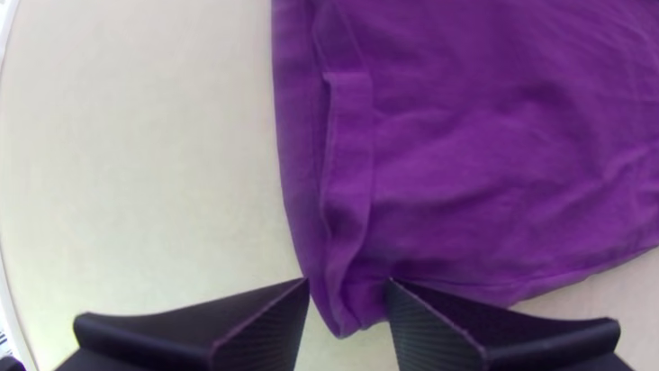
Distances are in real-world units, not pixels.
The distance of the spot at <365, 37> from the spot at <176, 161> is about 0.10 m.
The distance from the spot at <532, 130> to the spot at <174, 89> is 0.17 m.
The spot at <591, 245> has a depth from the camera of 0.11 m.
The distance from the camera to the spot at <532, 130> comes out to 0.12 m.
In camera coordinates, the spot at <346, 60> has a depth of 0.12 m.
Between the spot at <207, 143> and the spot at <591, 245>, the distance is 0.19 m.
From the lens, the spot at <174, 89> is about 0.13 m away.
